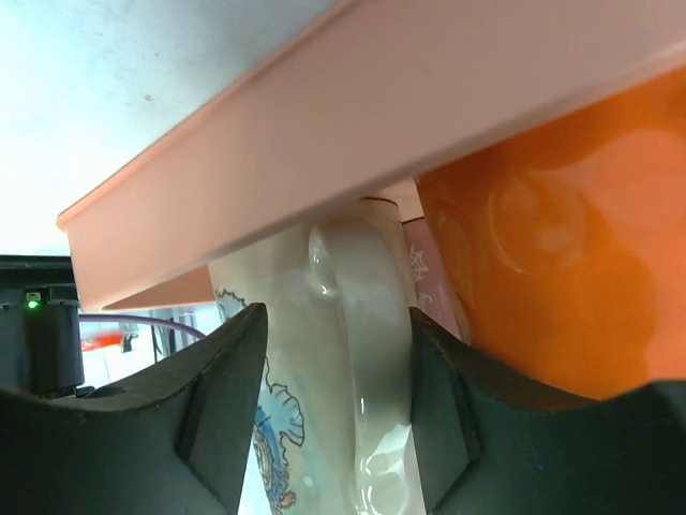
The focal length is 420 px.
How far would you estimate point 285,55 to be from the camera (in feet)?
0.29

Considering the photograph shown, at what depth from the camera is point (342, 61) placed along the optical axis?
0.266 ft

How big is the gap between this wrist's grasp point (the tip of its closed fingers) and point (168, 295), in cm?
9.1

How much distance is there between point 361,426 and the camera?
4.85 inches

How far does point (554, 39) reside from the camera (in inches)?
2.48

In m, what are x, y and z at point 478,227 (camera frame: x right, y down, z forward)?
(0.034, -0.007, 0.103)

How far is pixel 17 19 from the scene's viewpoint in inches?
2.83

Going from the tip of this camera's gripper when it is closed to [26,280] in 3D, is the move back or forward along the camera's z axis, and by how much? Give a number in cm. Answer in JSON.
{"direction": "forward", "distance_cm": 7.4}

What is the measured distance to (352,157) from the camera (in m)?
0.08

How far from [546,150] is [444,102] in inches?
1.18

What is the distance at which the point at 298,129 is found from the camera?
0.293 feet

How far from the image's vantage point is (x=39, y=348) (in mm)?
222

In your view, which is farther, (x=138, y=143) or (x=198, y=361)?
(x=138, y=143)

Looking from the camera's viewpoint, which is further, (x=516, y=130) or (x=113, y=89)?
(x=113, y=89)

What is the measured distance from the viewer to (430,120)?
75 mm

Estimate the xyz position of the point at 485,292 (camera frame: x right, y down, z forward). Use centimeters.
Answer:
(3.6, 0.9, 10.5)

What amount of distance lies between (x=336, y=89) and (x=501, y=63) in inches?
1.22

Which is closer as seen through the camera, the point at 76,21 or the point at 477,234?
the point at 76,21

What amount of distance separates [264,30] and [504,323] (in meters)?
0.09

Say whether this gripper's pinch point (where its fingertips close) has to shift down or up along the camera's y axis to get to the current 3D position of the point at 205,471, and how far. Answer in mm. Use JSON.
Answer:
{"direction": "down", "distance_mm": 20}

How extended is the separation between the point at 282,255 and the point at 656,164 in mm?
97

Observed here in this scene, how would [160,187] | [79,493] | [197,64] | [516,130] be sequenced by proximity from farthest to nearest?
[160,187] > [197,64] > [516,130] > [79,493]

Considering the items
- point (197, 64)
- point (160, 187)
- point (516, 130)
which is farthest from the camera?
point (160, 187)

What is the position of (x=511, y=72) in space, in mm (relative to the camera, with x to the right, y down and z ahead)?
(27, -29, 67)

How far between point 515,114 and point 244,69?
0.06 m

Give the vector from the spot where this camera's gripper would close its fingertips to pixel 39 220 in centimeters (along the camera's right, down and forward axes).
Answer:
(-11.4, -3.3, 1.3)
